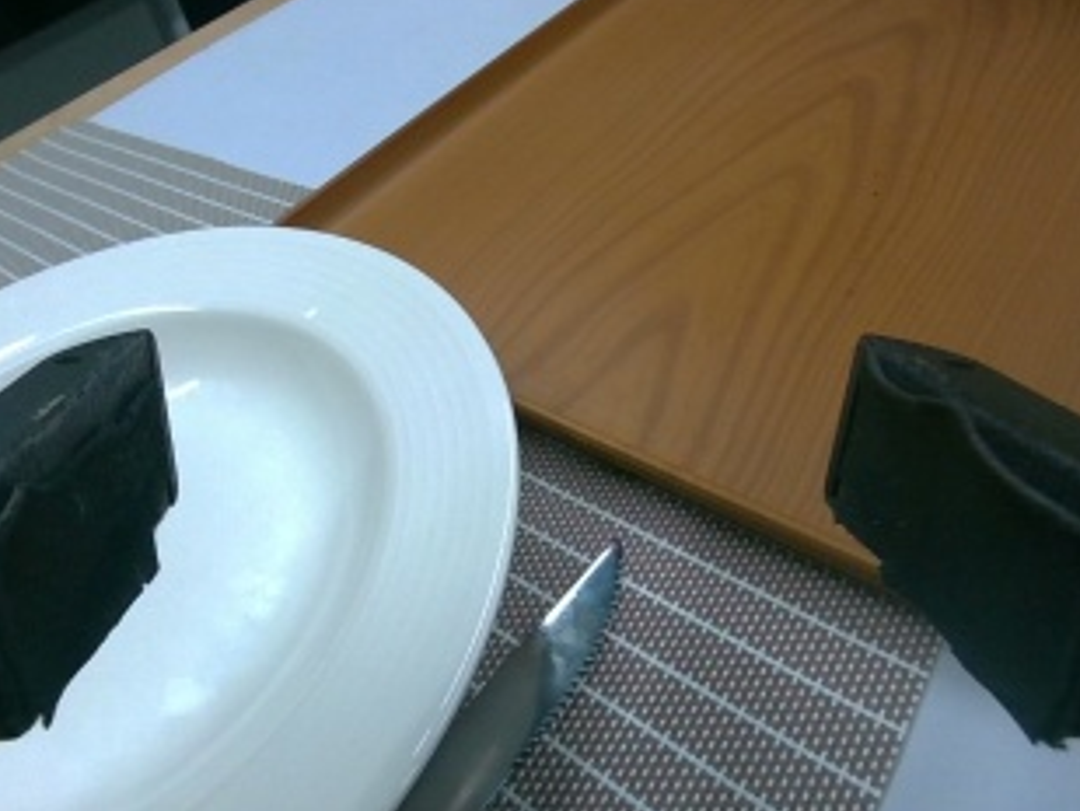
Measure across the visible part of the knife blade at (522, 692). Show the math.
Actual size ≈ 1.3 cm
Endpoints: (498, 675), (552, 715)
Apparent size = √((552 - 498)² + (715 - 675)²) = 67 px
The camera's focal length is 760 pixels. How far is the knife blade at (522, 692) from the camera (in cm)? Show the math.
Depth = focal length · actual size / apparent size = 760 · 1.3 / 67 = 14.7 cm
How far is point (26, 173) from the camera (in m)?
0.390
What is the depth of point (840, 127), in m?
0.262
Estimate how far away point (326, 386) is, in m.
0.199
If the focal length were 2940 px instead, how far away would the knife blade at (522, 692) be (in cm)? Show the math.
Depth = focal length · actual size / apparent size = 2940 · 1.3 / 67 = 57.0 cm
